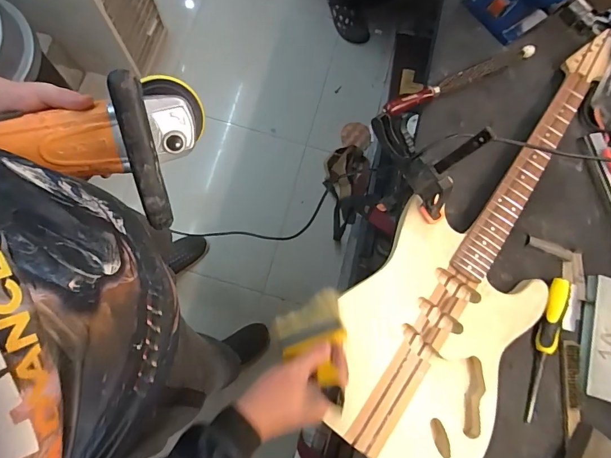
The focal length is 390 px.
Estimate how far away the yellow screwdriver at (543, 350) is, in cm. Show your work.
Edges: (562, 278), (525, 422)
True span across the line of sight ≈ 24.8 cm
Span in the image = √((562 − 525)² + (422 − 278)²) = 149 px
Distance from the camera = focal length × true span / span in the image = 390 × 24.8 / 149 = 64.9 cm
